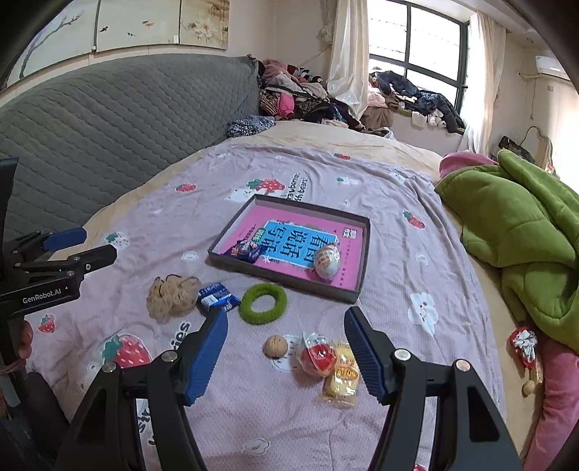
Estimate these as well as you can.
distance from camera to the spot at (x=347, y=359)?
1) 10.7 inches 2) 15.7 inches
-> 1)
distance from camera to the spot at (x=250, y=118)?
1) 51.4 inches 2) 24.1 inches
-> 1)
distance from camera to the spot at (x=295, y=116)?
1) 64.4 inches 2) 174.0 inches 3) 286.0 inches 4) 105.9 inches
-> 1)
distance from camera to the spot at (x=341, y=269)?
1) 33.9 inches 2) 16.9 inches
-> 2)
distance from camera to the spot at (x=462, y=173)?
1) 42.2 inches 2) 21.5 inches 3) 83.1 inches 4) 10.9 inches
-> 2)
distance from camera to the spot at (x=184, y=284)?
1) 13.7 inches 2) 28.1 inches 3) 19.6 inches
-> 1)
